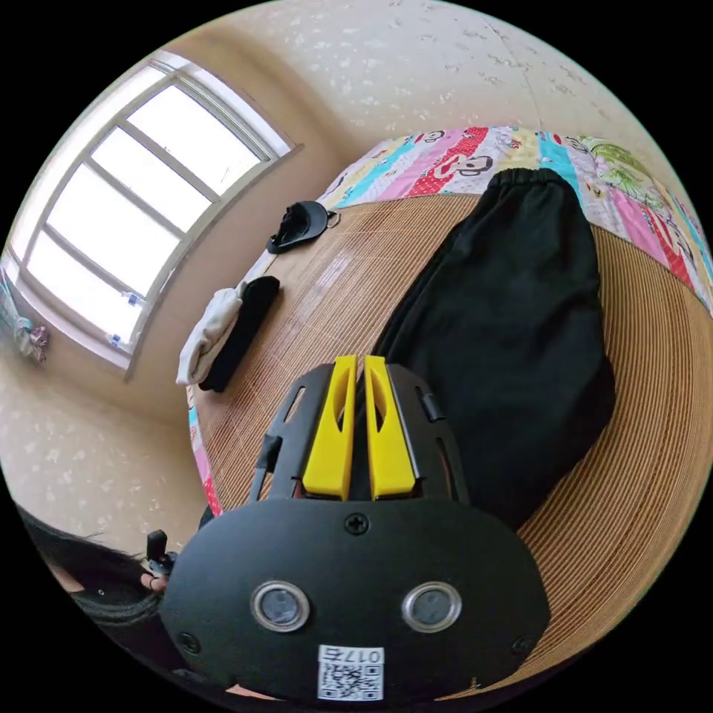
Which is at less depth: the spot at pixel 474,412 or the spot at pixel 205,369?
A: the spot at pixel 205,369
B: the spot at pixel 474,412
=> B
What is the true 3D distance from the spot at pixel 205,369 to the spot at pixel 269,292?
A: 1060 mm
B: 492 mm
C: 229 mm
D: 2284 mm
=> C
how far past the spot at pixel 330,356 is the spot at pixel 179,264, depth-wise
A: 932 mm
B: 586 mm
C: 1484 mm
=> B
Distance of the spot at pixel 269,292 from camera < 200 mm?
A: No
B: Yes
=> A
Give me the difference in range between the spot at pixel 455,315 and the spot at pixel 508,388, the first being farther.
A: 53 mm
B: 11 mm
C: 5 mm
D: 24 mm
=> A
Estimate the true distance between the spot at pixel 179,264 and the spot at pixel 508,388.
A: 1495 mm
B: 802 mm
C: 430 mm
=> A
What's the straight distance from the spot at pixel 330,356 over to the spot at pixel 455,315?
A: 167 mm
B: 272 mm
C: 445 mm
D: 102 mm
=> A
